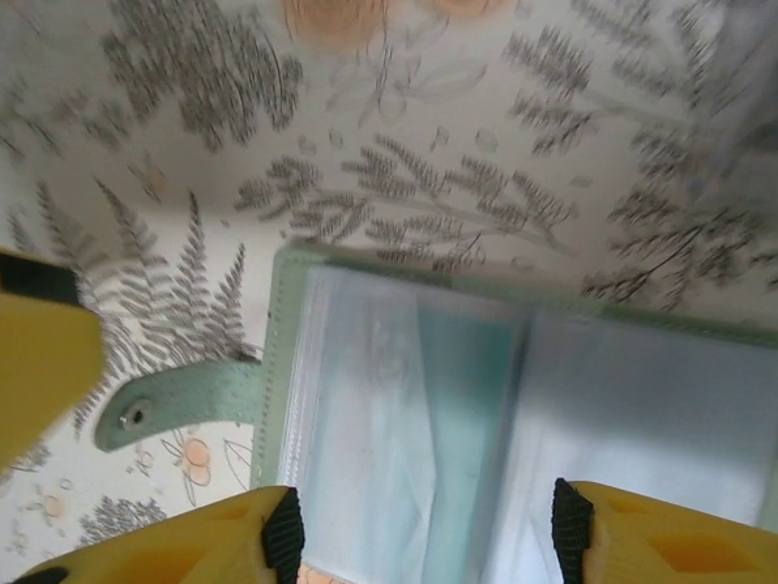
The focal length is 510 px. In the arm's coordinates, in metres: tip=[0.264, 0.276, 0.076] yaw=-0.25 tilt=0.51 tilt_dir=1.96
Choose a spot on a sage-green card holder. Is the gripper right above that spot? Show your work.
Sage-green card holder: at (424, 404)
Going straight down, the gripper lands at: (489, 426)
Error right in the image ~ -0.020 m
Error up in the image ~ 0.005 m
Image right, in the arm's axes = (cos(yaw), sin(yaw)) = (cos(-0.25), sin(-0.25)) = (0.969, -0.247)
Image up, in the arm's axes = (-sin(yaw), cos(yaw)) = (0.247, 0.969)
Move = error right * image right + error up * image up = -0.020 * (0.969, -0.247) + 0.005 * (0.247, 0.969) = (-0.018, 0.010) m
New position = tip + move = (0.264, 0.276) + (-0.018, 0.010) = (0.246, 0.286) m
Distance to move = sqrt((-0.018)**2 + 0.010**2) = 0.021 m
Lined up (within 0.02 m)? 0.021 >= 0.02, so no
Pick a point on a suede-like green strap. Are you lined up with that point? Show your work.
Suede-like green strap: at (154, 404)
Going straight down, the gripper lands at: (489, 426)
Error right in the image ~ -0.092 m
Error up in the image ~ 0.009 m
Image right, in the arm's axes = (cos(yaw), sin(yaw)) = (cos(-0.25), sin(-0.25)) = (0.969, -0.247)
Image up, in the arm's axes = (-sin(yaw), cos(yaw)) = (0.247, 0.969)
Move = error right * image right + error up * image up = -0.092 * (0.969, -0.247) + 0.009 * (0.247, 0.969) = (-0.087, 0.031) m
New position = tip + move = (0.264, 0.276) + (-0.087, 0.031) = (0.177, 0.307) m
Distance to move = sqrt((-0.087)**2 + 0.031**2) = 0.092 m
Lined up (within 0.02 m)? 0.092 >= 0.02, so no
